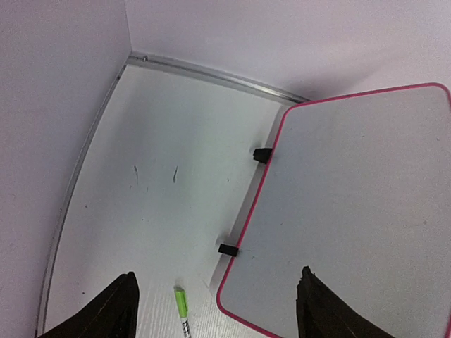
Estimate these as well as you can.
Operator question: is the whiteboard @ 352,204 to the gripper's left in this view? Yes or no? No
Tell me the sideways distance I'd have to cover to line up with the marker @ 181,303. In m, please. left by 0.056
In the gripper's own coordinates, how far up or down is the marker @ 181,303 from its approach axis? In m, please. down by 0.228
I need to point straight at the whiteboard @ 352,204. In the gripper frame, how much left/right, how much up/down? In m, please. right by 0.141 and down by 0.049
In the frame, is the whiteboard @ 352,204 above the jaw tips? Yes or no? Yes
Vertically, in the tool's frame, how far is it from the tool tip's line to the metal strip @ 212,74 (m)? up by 0.054
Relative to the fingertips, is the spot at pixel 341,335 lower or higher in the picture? Lower
